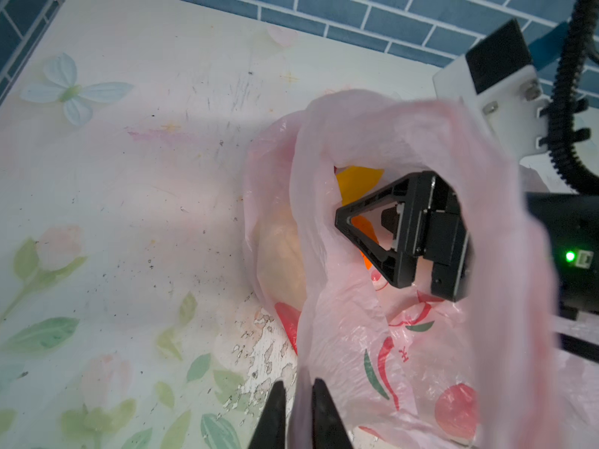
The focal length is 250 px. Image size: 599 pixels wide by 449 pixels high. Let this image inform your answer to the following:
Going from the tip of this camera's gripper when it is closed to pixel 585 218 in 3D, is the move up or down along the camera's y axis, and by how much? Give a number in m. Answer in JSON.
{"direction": "up", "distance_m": 0.061}

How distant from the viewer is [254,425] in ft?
0.722

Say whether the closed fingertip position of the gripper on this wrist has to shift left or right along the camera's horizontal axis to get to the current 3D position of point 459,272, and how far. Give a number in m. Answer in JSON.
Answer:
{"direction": "right", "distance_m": 0.090}

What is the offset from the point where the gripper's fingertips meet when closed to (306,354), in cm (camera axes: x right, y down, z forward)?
(0.5, 0.3, 3.2)

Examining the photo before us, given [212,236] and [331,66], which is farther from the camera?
[331,66]

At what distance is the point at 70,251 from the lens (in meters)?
0.253

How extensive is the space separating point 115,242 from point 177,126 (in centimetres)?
16.2

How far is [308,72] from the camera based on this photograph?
0.443 m

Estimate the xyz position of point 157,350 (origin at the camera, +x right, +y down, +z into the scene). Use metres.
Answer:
(-0.135, 0.113, 0.231)

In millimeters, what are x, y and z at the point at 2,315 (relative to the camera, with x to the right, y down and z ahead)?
(-269, 76, 219)

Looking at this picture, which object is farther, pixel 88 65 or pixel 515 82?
pixel 88 65

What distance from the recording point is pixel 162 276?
0.853 ft

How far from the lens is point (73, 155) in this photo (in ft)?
0.979

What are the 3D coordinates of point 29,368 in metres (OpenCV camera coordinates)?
(-0.235, 0.116, 0.207)

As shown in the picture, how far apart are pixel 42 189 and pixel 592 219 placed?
439mm

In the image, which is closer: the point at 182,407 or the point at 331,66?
the point at 182,407

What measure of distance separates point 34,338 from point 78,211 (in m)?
0.121

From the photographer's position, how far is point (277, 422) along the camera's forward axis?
0.068 metres

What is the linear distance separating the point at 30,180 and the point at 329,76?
1.404 feet

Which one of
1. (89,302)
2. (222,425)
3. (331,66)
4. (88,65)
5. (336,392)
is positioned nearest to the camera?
(336,392)

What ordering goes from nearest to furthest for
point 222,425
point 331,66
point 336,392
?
point 336,392
point 222,425
point 331,66

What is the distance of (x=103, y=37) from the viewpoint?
0.384 meters

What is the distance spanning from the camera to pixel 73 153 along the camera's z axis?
0.983ft

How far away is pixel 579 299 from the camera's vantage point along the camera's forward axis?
0.111 m

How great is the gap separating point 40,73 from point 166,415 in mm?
421

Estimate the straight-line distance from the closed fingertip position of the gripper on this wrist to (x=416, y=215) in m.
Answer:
0.105

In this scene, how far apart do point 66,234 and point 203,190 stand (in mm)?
143
